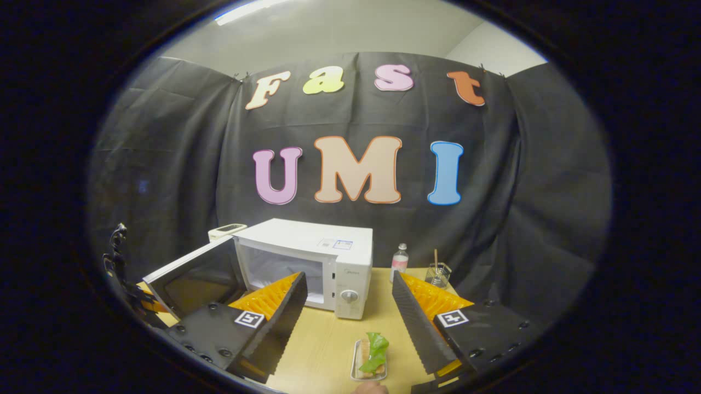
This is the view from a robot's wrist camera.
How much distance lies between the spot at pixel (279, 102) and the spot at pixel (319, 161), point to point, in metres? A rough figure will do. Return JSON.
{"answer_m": 0.48}

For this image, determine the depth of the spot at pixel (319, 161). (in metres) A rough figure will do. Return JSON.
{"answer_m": 0.75}

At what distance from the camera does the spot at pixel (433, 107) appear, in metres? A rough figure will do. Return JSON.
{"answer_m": 0.64}

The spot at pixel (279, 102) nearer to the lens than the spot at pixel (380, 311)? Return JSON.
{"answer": false}

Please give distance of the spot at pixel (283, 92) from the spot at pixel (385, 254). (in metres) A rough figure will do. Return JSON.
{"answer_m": 1.10}

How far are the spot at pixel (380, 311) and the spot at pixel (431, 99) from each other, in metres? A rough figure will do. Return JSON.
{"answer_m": 1.01}

